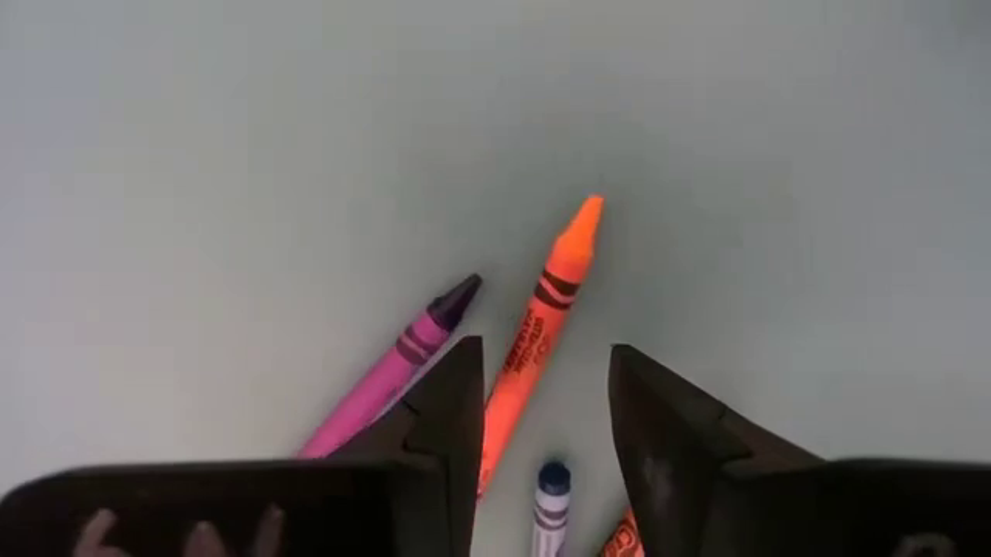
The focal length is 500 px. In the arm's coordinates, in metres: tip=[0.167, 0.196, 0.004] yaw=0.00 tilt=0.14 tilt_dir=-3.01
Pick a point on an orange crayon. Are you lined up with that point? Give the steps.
Orange crayon: pixel (569, 262)
Where the gripper would land: (550, 365)
Gap right in the image ≈ 0.002 m
Gap up in the image ≈ 0.025 m
Image right, in the arm's axes = (cos(yaw), sin(yaw)) = (cos(0.00), sin(0.00)) = (1.000, 0.000)
Image up, in the arm's axes = (-sin(yaw), cos(yaw)) = (0.000, 1.000)
Move = gap right × image right + gap up × image up = 0.002 × (1.000, 0.000) + 0.025 × (0.000, 1.000) = (0.002, 0.025) m
Goal = tip + move = (0.167, 0.196) + (0.002, 0.025) = (0.169, 0.221) m
Length of the move = √(0.002² + 0.025²) = 0.025 m
Lined up (within 0.02 m)? 0.025 ≥ 0.02, so no
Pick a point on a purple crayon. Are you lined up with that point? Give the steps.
Purple crayon: pixel (425, 334)
Where the gripper would land: (550, 365)
Gap right in the image ≈ -0.027 m
Gap up in the image ≈ 0.008 m
Image right, in the arm's axes = (cos(yaw), sin(yaw)) = (cos(0.00), sin(0.00)) = (1.000, 0.000)
Image up, in the arm's axes = (-sin(yaw), cos(yaw)) = (0.000, 1.000)
Move = gap right × image right + gap up × image up = -0.027 × (1.000, 0.000) + 0.008 × (0.000, 1.000) = (-0.027, 0.008) m
Goal = tip + move = (0.167, 0.196) + (-0.027, 0.008) = (0.140, 0.204) m
Length of the move = √((-0.027)² + 0.008²) = 0.028 m
Lined up (within 0.02 m)? 0.028 ≥ 0.02, so no
